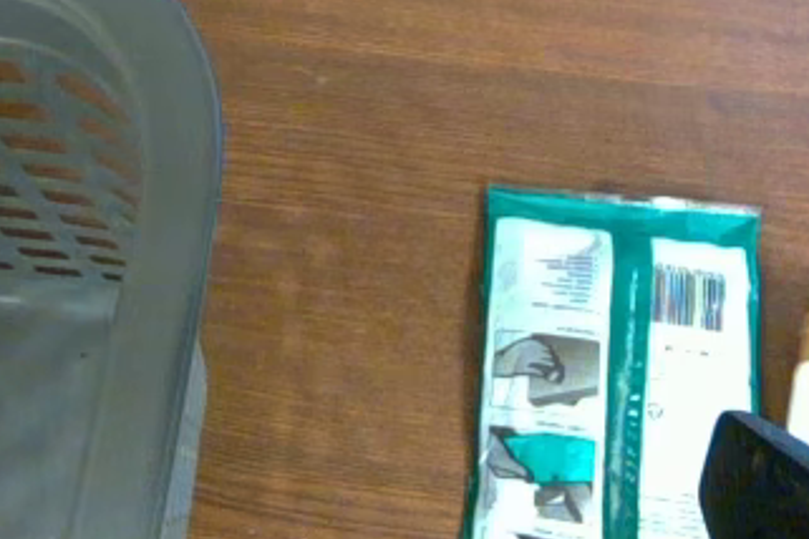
How far ahead of your fingertips is the green packet, counting only the way the gripper faces? approximately 11 inches
sideways move needed to align with the green packet? 6 inches right
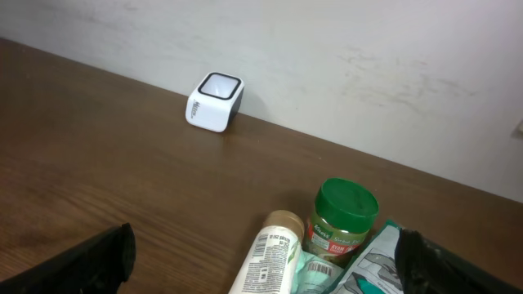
How far ahead of your fingertips is the barcode at (262,239), counting only the way the gripper faces? approximately 5 inches
sideways move needed to align with the green-lidded jar? 3 inches right
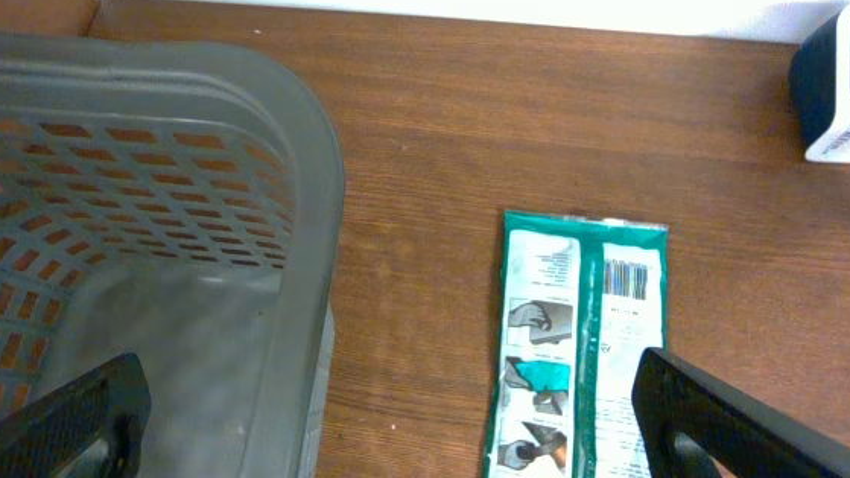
How far ahead of your fingertips is the grey plastic basket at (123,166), counting only the way the gripper faces? approximately 7 inches
sideways move needed to align with the grey plastic basket? 6 inches left
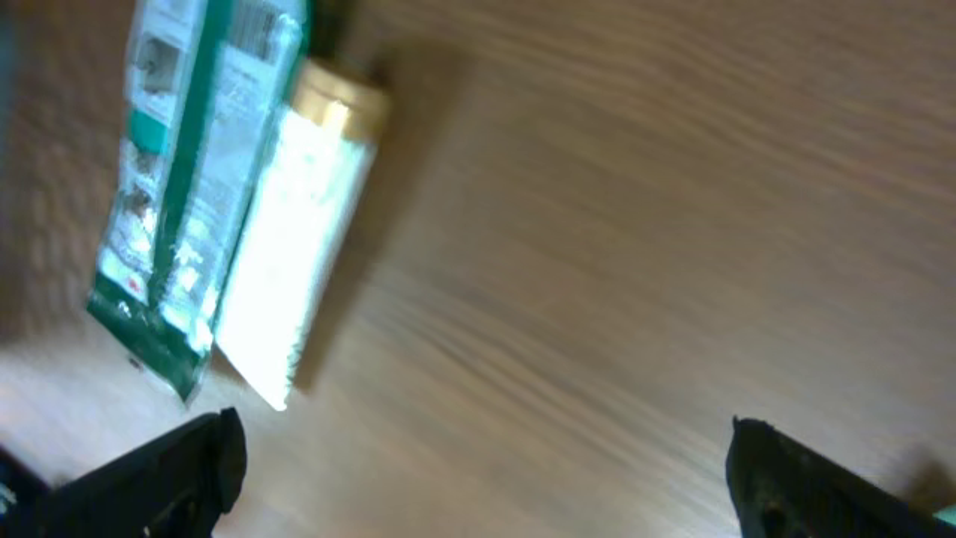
How far ahead of your fingertips is the barcode at (244,39), counting only the way the gripper faces? approximately 10 inches
sideways move needed to align with the barcode at (244,39)? 5 inches left
